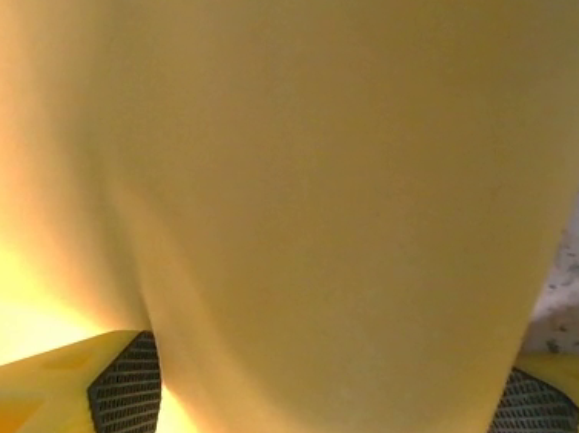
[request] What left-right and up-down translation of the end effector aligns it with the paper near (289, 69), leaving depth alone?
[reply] 0.5cm left / 5.0cm up
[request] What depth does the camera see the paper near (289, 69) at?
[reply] 6.6cm
